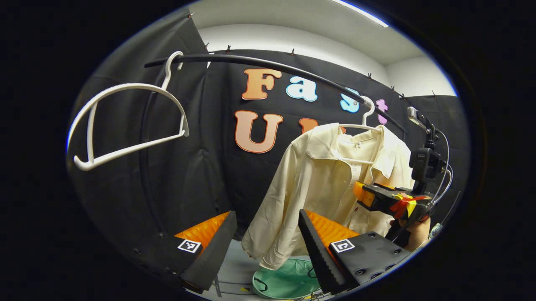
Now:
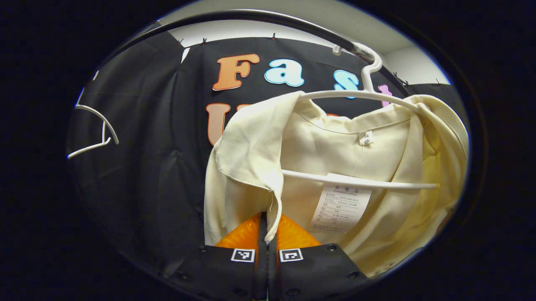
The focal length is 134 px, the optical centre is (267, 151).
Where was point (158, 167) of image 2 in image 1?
[187, 163]
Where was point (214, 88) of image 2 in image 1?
[243, 97]
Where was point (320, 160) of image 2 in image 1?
[343, 154]
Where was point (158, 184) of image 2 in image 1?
[185, 180]
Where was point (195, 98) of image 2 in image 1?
[222, 103]
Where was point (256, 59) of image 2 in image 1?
[279, 74]
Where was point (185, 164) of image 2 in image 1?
[209, 162]
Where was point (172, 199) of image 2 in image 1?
[196, 194]
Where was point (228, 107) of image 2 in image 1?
[255, 115]
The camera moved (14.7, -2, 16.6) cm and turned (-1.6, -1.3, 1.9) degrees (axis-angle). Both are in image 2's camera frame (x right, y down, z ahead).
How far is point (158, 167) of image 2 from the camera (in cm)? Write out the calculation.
Same point in image 1: (187, 163)
Lens distortion: too large to triangulate
Estimated depth ≈ 59.4 cm
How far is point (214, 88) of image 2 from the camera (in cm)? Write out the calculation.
Same point in image 1: (243, 97)
Lens distortion: too large to triangulate
Estimated depth ≈ 66.8 cm
